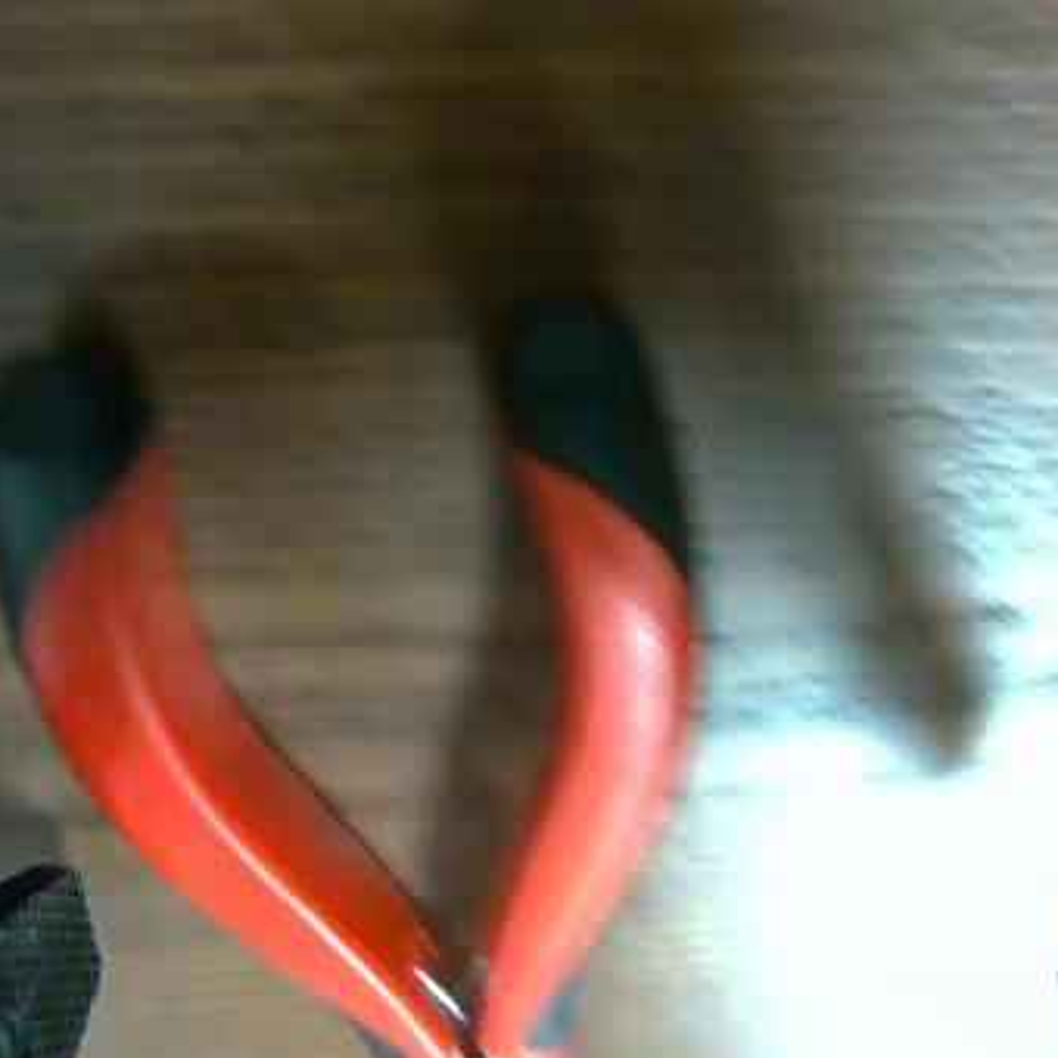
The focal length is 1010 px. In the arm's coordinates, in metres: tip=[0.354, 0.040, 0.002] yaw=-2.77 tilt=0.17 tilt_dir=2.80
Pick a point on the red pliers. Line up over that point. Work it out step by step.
Red pliers: pixel (197, 788)
Where the gripper would land: (577, 927)
Offset right in the picture ~ -0.030 m
Offset up in the picture ~ 0.021 m
Picture right, in the arm's axes = (cos(yaw), sin(yaw)) = (cos(-2.77), sin(-2.77)) = (-0.932, -0.363)
Picture up, in the arm's axes = (-sin(yaw), cos(yaw)) = (0.363, -0.932)
Move = offset right * picture right + offset up * picture up = -0.030 * (-0.932, -0.363) + 0.021 * (0.363, -0.932) = (0.036, -0.009) m
New position = tip + move = (0.354, 0.040) + (0.036, -0.009) = (0.390, 0.031) m
Distance to move = sqrt(0.036**2 + (-0.009)**2) = 0.037 m
Lined up already (within 0.02 m)? 0.037 >= 0.02, so no
